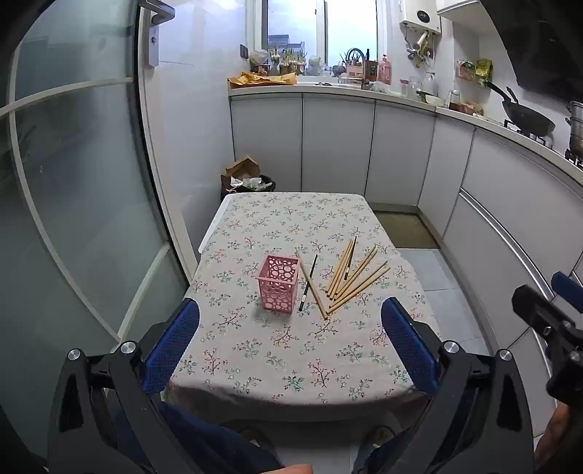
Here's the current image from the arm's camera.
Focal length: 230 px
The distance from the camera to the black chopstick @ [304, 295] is 0.519 meters.
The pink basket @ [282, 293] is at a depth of 0.447 meters.
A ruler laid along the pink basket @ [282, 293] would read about 0.122 meters.
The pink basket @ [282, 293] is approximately 0.077 meters in width.
